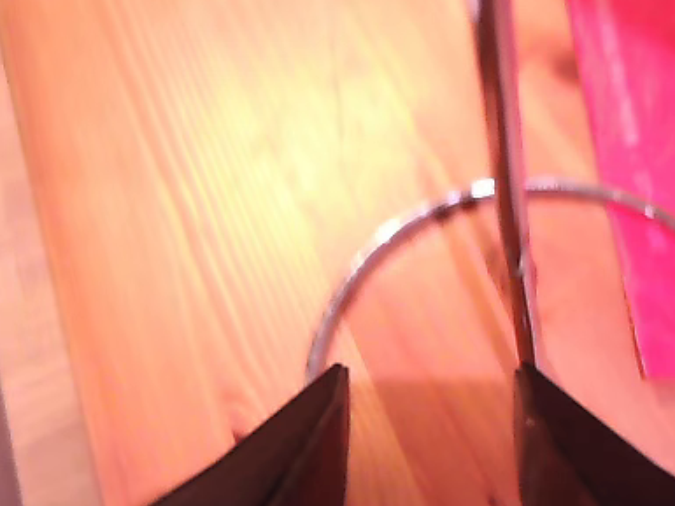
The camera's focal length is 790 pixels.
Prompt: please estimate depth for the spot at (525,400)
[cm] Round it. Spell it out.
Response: Twelve centimetres

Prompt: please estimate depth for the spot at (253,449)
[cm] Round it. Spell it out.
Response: Ten centimetres

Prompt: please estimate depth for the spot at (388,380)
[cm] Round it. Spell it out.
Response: Twenty-four centimetres

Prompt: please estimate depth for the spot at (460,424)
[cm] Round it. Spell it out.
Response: Twenty-three centimetres

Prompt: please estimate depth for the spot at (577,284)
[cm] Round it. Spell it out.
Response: Twenty-four centimetres

